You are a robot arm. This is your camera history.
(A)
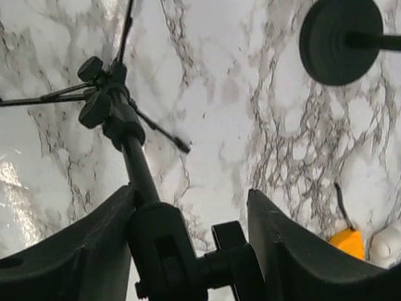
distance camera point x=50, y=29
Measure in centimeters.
~32.0 cm

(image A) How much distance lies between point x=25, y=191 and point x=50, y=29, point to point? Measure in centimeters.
~15.6 cm

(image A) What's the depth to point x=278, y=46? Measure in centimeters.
~39.9 cm

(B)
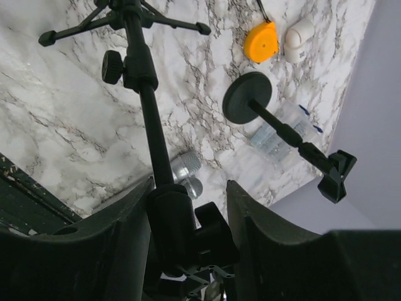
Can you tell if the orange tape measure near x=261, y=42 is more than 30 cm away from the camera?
Yes

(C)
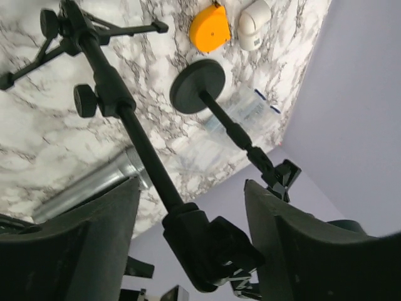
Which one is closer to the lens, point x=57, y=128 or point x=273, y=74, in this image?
Point x=57, y=128

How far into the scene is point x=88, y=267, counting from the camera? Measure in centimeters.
~8.2 cm

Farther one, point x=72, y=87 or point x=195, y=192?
Point x=195, y=192

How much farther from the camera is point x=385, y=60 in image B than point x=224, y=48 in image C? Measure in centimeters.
13.0 cm

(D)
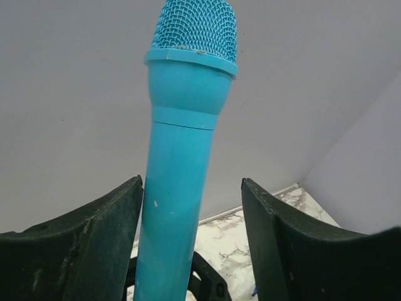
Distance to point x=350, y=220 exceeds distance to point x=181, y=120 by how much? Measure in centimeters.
~67.7 cm

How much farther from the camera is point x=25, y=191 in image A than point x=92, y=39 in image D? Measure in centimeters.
15.8 cm

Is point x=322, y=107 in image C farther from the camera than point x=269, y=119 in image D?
Yes

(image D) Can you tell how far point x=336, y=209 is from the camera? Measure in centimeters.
~82.3 cm

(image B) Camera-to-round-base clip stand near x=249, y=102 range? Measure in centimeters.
~47.1 cm

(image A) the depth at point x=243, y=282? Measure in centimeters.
~11.2 cm

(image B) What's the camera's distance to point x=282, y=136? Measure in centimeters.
~40.9 cm

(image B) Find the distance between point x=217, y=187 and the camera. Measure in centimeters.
~65.3 cm

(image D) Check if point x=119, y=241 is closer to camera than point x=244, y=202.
Yes

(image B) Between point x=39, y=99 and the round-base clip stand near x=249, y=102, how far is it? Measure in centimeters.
~34.1 cm

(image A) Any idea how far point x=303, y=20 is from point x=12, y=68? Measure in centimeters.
~29.9 cm

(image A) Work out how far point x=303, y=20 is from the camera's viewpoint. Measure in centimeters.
~39.9 cm

